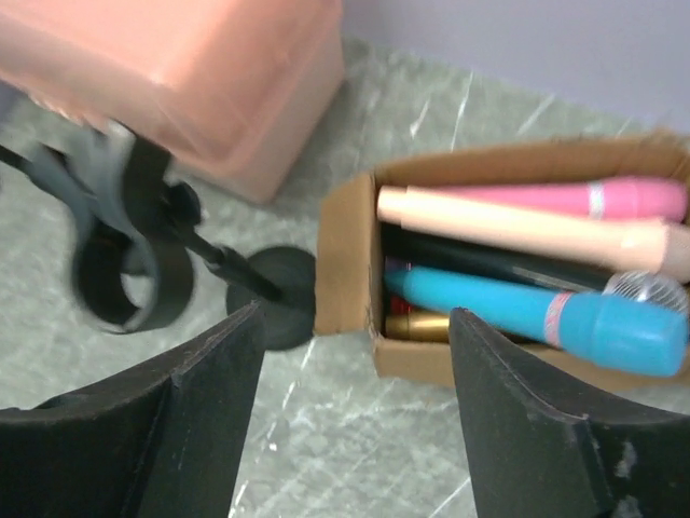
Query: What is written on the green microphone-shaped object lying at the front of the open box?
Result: The microphone-shaped object at the front of the box is blue, not green, and no writing can be made out on it.
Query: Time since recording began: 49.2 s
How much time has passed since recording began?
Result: 49.2 seconds have passed since recording began.
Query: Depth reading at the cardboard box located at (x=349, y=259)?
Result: Around 0.354 metres
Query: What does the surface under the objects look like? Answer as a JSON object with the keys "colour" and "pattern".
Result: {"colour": "grey-green", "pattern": "marble-like with pale veins"}
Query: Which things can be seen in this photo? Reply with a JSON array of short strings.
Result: ["open cardboard box", "blue microphone-shaped object", "pink microphone-shaped object", "peach microphone-shaped object", "black stand with a round base and a clip", "pink box-shaped container", "black gripper fingers"]
